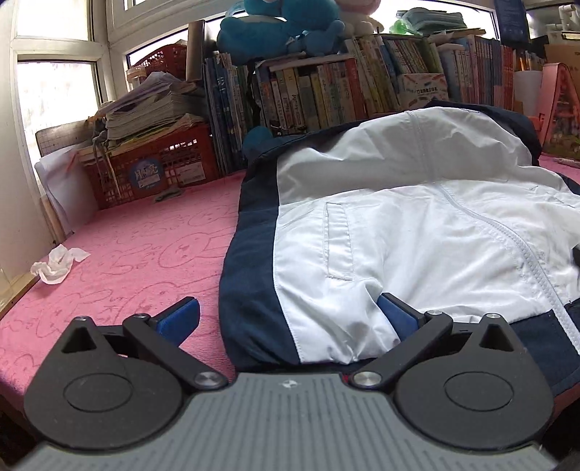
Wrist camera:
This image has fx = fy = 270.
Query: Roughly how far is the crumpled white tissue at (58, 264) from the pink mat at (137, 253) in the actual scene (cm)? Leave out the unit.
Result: 15.4
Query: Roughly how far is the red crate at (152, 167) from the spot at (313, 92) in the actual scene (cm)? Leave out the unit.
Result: 42.7
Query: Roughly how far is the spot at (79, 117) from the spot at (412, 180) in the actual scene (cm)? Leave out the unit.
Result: 87.5
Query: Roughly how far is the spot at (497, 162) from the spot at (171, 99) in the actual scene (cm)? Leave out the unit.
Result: 58.9
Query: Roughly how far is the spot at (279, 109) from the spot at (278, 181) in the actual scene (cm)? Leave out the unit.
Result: 33.5
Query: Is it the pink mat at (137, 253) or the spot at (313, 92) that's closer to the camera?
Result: pink mat at (137, 253)
